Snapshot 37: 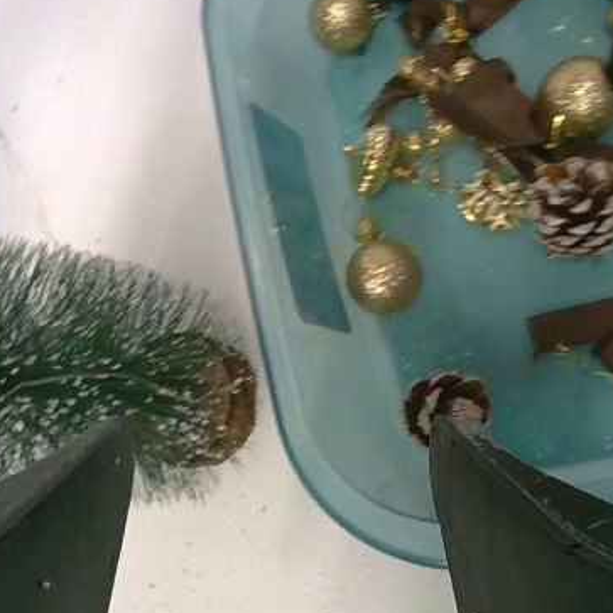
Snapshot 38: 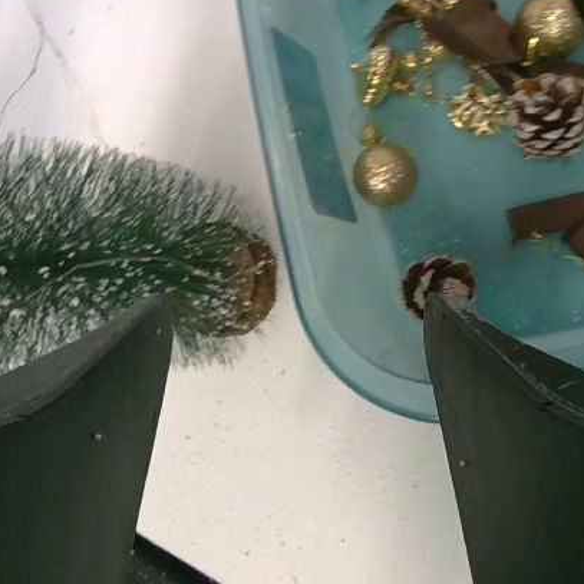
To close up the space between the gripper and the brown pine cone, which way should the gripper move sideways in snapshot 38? Right
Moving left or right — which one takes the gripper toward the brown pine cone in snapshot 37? Right
